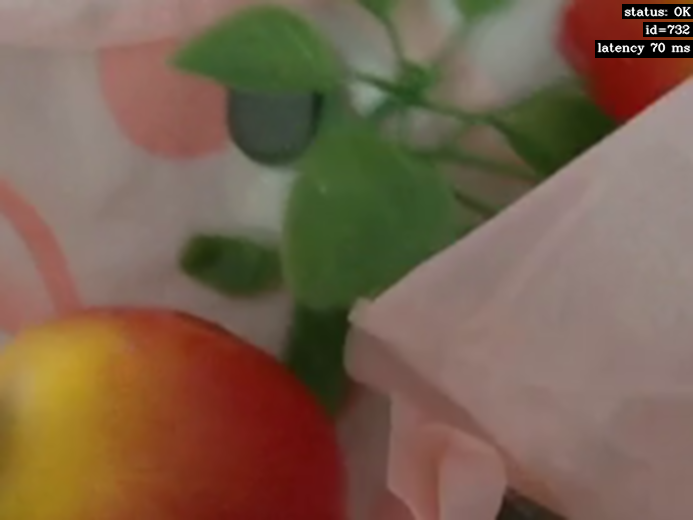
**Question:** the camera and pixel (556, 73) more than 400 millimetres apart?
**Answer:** no

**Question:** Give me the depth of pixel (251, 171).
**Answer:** 180 millimetres

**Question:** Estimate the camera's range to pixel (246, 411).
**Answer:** 136 millimetres

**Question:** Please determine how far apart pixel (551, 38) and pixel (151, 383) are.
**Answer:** 83 millimetres

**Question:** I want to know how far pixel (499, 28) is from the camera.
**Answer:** 167 millimetres

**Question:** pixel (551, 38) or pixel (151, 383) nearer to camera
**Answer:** pixel (151, 383)

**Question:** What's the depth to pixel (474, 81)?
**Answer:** 169 millimetres

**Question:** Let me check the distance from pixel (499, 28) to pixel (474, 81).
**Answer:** 9 millimetres

